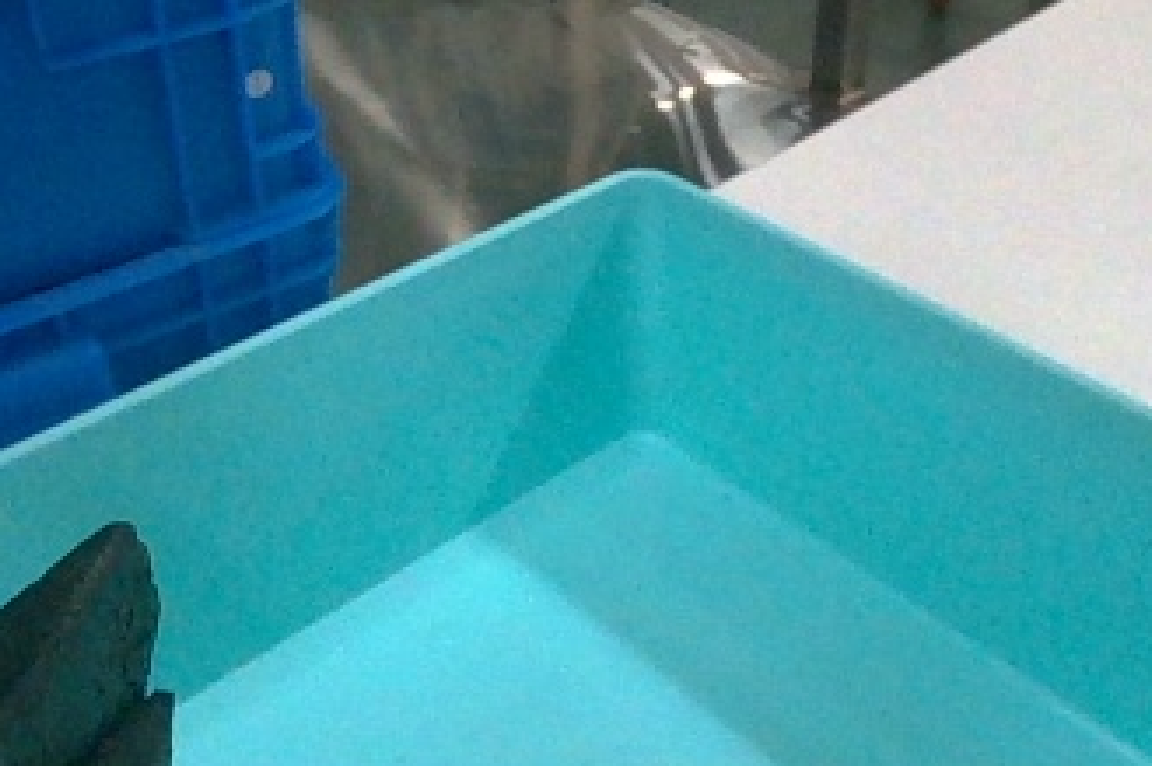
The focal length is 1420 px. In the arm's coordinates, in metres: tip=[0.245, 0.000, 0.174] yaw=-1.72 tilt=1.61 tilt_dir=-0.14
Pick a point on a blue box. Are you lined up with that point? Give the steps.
Blue box: at (621, 680)
Where the gripper would land if it went straight down: below the image
Offset right in the image ≈ -0.009 m
Offset up in the image ≈ 0.208 m
Image right, in the arm's axes = (cos(yaw), sin(yaw)) = (cos(-1.72), sin(-1.72)) = (-0.149, -0.989)
Image up, in the arm's axes = (-sin(yaw), cos(yaw)) = (0.989, -0.149)
Move = offset right · image right + offset up · image up = -0.009 · (-0.149, -0.989) + 0.208 · (0.989, -0.149) = (0.207, -0.022) m
New position = tip + move = (0.245, 0.000) + (0.207, -0.022) = (0.452, -0.022) m
Distance to move = √(0.207² + (-0.022)²) = 0.208 m
Lined up (within 0.02 m)? 0.208 ≥ 0.02, so no
